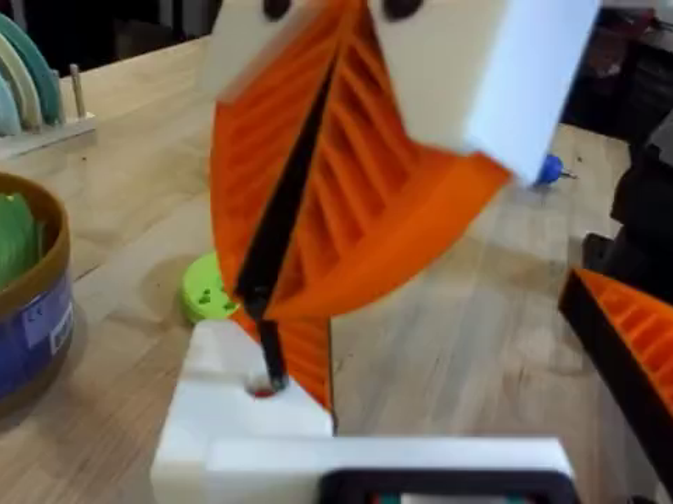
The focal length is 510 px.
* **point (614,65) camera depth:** 1772 mm
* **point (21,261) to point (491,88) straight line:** 271 mm
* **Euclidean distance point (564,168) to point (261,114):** 688 mm
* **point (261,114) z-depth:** 151 mm
